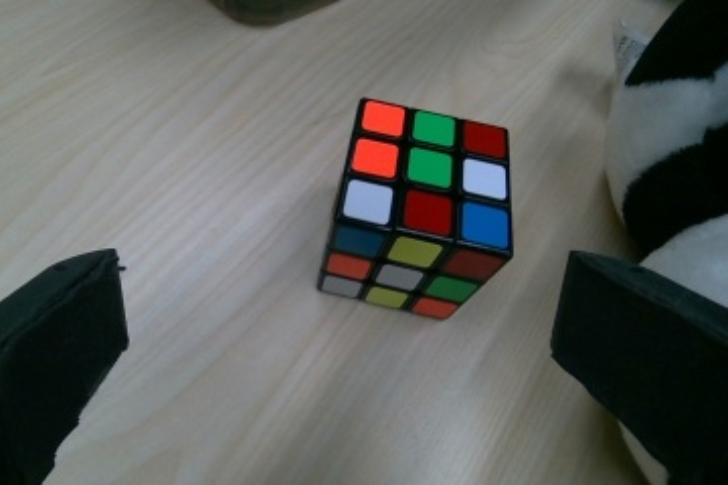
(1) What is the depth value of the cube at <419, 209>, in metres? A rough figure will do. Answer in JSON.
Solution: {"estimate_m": 0.14}
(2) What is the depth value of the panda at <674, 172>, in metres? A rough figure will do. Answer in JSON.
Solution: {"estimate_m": 0.15}
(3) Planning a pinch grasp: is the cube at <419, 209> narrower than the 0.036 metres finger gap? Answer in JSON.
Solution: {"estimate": false}
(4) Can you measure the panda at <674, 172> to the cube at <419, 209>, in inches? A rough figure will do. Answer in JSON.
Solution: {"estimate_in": 4}
